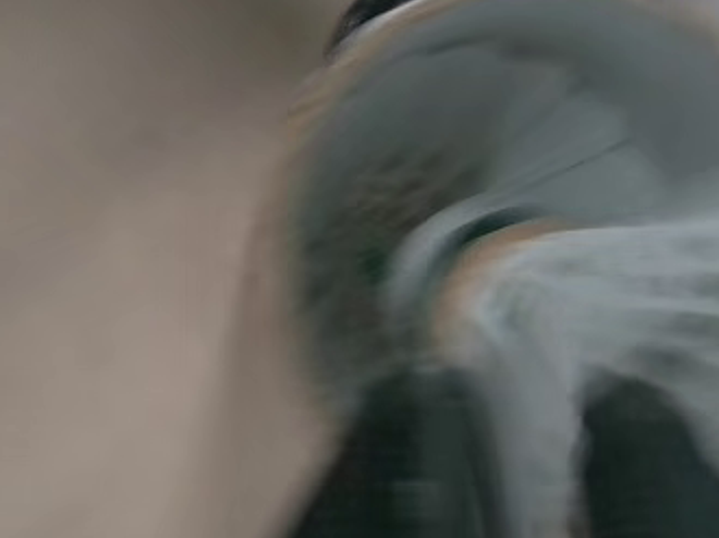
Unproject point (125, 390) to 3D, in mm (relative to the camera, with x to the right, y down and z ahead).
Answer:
(-54, 28, 200)

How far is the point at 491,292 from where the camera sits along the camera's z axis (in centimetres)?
10.1

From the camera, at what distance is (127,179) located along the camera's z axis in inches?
8.47

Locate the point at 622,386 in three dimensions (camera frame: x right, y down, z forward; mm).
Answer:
(28, 13, 90)

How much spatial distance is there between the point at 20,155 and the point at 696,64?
0.149 metres

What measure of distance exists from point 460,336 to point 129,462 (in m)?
0.121

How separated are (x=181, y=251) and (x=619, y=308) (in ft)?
0.453

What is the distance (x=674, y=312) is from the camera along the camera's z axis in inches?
4.15

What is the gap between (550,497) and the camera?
80 millimetres

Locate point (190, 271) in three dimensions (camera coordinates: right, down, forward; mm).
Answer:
(-42, 1, 218)

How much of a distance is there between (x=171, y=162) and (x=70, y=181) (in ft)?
0.086

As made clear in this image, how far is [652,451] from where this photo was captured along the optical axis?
0.243 feet

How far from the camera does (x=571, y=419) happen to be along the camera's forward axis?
85mm

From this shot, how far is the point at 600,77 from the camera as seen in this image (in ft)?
0.427

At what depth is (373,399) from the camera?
0.083m

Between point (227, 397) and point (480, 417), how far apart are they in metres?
0.139

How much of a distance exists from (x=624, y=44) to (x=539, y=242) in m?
0.041

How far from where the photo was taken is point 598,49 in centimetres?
12.9
